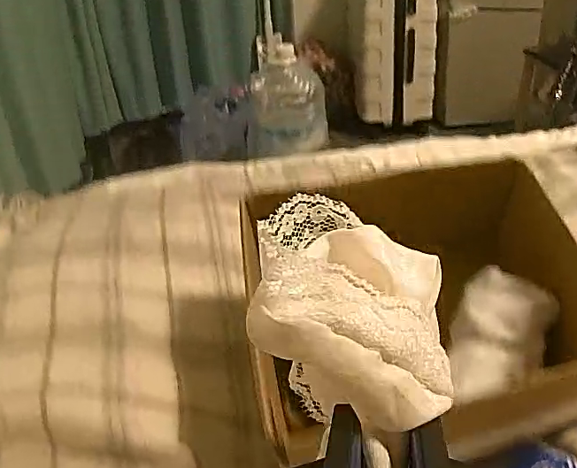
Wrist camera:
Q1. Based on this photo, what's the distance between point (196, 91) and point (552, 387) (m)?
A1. 2.24 m

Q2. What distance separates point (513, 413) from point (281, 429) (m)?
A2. 0.13 m

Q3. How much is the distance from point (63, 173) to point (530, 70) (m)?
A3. 1.65 m

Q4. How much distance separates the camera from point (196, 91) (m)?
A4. 2.31 m

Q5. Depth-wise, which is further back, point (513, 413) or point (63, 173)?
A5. Point (63, 173)

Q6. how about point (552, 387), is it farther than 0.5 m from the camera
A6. Nope

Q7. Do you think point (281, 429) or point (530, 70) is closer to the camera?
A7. Point (281, 429)

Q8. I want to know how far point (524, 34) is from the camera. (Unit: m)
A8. 1.87 m

